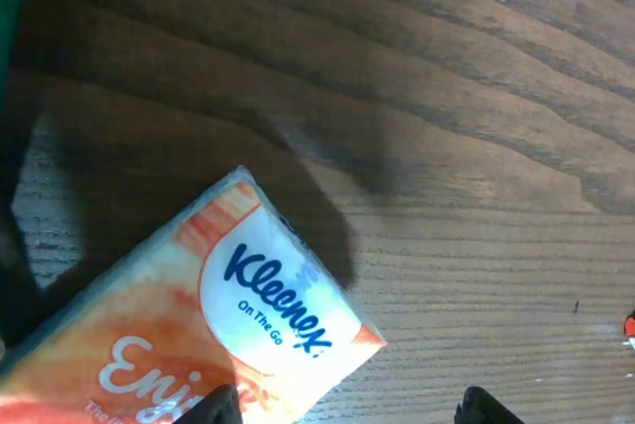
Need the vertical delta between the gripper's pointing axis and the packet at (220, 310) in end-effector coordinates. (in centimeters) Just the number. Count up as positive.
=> 2.3
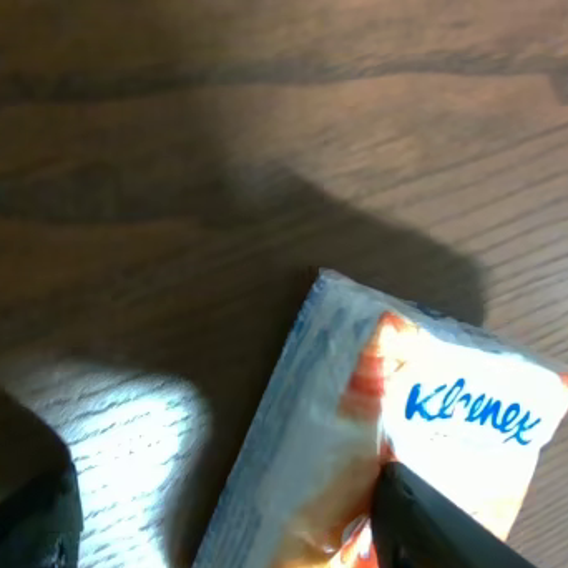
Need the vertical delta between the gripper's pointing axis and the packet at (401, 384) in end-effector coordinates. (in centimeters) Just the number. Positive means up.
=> 2.1
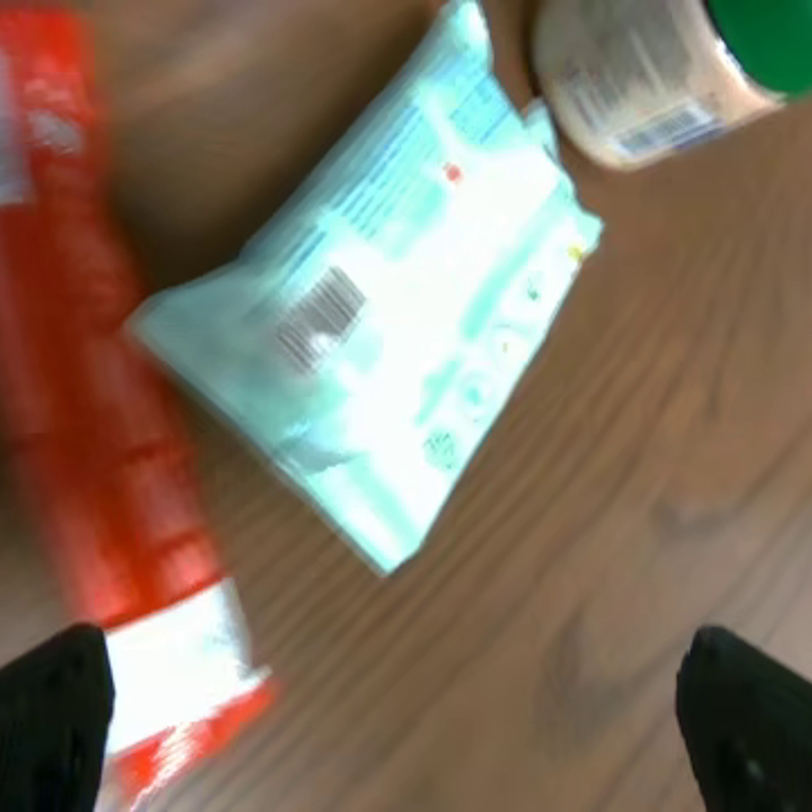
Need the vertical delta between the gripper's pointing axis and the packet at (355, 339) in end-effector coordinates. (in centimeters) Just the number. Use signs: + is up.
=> 1.4
